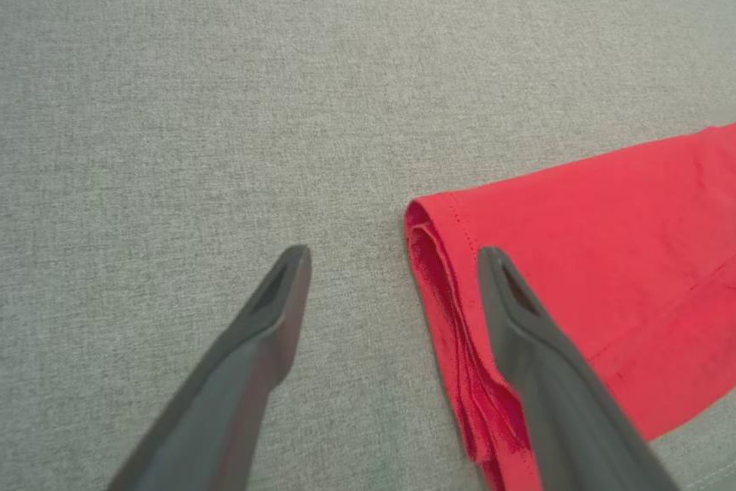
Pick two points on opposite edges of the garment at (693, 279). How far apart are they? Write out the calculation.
Actual size ≈ 14.9 cm
Endpoints: (660, 141), (722, 394)
Size in the image = √((722 - 660)² + (394 - 141)²) = 260 px
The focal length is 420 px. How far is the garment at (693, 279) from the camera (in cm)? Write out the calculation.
Distance from the camera = focal length · actual size / size in the image = 420 · 14.9 / 260 = 24.1 cm
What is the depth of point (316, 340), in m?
0.17
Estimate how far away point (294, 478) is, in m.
0.16
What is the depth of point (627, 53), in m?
0.30
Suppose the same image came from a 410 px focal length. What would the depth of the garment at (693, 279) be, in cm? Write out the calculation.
Distance from the camera = focal length · actual size / size in the image = 410 · 14.9 / 260 = 23.5 cm
